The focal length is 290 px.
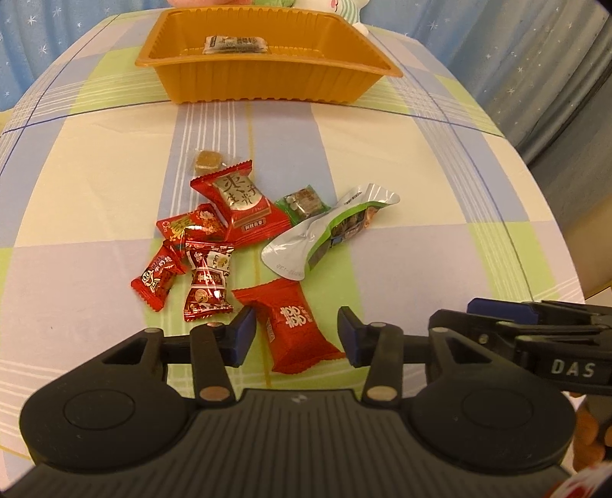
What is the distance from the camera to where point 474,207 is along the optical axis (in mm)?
283

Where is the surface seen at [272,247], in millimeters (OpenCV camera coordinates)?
(-18, 3, 193)

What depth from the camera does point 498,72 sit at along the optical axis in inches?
29.00

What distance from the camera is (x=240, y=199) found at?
18.7 cm

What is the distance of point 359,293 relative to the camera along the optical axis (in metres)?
0.20

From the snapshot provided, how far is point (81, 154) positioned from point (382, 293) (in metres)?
0.31

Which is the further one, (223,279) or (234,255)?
(234,255)

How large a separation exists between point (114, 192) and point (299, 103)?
0.22 meters

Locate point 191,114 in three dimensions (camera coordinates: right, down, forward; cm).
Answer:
(-11.2, -13.4, 26.1)

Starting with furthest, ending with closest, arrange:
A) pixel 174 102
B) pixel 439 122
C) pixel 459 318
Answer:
pixel 439 122
pixel 174 102
pixel 459 318

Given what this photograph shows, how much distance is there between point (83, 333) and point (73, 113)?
0.861ft

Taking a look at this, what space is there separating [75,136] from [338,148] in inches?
11.28

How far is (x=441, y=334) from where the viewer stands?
87 mm

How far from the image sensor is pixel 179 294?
17.7cm

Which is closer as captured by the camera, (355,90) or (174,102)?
(174,102)

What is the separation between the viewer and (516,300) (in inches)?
9.17

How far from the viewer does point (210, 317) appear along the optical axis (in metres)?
0.17

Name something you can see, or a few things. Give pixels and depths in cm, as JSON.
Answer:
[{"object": "brown sweet", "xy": [209, 158], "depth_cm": 22.3}, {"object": "small green sweet", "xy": [303, 202], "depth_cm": 21.5}, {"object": "red snack packet", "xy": [294, 325], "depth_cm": 14.8}, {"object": "orange ribbed tray", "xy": [267, 84], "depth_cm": 26.1}, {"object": "green-and-silver pouch", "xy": [333, 229], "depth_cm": 18.8}]
